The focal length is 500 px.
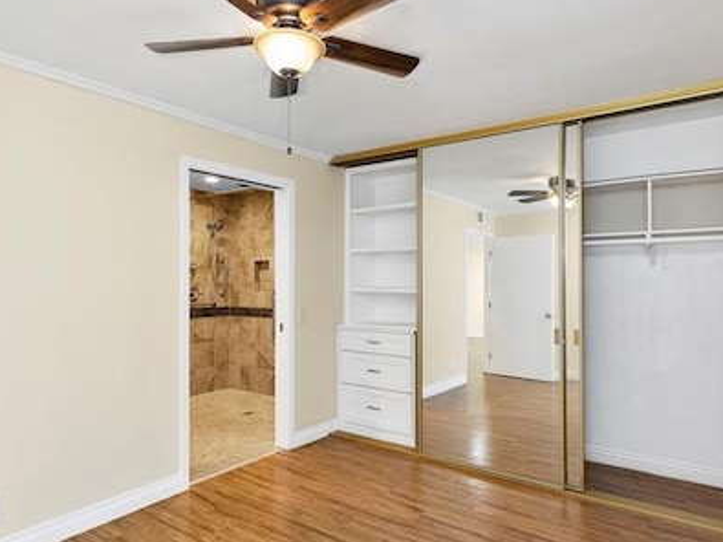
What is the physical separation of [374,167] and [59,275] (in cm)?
281

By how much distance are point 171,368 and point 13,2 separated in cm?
219

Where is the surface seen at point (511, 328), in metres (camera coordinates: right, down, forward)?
(1.17, 0.45, 3.97)

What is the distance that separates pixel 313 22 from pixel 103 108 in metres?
1.76

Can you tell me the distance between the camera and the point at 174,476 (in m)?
3.30

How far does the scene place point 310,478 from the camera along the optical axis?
11.8ft

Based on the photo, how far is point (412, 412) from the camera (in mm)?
4261

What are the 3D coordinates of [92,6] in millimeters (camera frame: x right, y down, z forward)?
(-1111, -1089, 2041)

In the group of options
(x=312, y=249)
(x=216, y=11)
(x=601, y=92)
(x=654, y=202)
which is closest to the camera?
(x=216, y=11)

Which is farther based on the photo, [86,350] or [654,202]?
[654,202]

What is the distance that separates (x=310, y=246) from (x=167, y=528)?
2.42 m

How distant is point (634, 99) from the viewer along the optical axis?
3.16 meters

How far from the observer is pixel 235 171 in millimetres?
3726

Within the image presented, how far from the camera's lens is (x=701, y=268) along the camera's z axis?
355 centimetres

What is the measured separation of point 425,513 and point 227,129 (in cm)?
293

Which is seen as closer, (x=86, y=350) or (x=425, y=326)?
(x=86, y=350)

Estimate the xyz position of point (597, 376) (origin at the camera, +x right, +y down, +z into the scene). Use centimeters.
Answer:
(180, 81, 391)

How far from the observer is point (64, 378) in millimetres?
2756

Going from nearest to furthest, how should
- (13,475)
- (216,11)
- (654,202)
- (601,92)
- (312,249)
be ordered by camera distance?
(216,11) < (13,475) < (601,92) < (654,202) < (312,249)

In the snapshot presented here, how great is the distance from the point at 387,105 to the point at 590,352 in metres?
2.42

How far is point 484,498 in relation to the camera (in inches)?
131

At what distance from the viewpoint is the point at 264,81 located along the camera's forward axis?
2.88m
